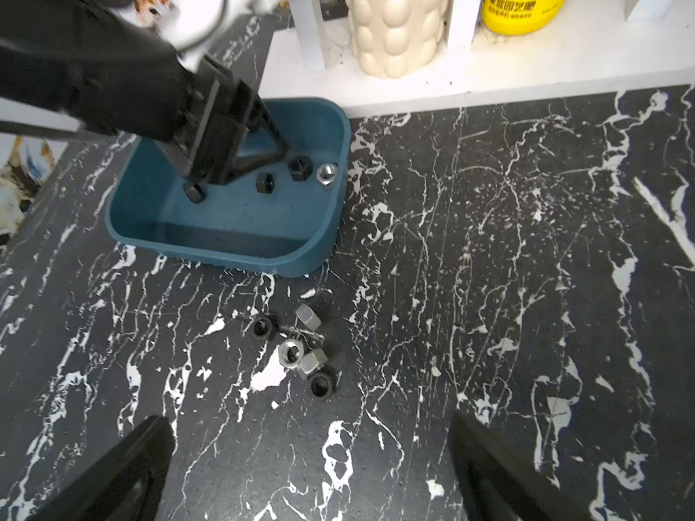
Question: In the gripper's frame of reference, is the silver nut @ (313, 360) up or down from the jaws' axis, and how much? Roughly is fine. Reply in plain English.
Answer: Shift 8 centimetres down.

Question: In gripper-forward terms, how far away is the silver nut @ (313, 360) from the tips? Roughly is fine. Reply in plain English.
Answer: Close to 12 centimetres.

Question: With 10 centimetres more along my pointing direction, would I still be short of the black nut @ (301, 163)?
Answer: yes

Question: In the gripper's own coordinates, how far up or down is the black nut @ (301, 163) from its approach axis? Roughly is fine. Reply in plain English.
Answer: Go 3 centimetres up.

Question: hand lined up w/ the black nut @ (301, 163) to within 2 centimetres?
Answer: no

